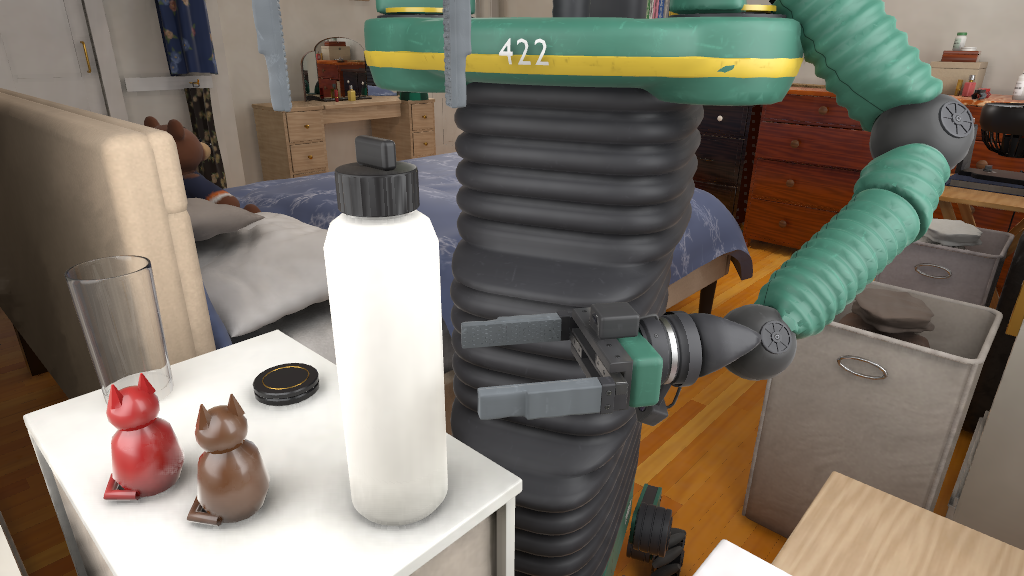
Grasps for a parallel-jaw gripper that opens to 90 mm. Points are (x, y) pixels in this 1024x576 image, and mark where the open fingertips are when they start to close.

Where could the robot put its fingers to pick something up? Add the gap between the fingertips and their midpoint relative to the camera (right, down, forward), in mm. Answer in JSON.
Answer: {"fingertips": [[246, 395], [326, 380]], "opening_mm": 90, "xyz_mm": [-269, 120, 730]}

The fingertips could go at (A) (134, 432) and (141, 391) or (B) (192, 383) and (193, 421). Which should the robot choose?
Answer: A

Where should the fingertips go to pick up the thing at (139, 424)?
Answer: [[109, 436], [161, 386]]

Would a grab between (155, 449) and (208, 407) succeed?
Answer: No

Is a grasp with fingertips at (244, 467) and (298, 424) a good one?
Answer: No

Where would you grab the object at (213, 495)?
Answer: [[173, 447], [267, 418]]

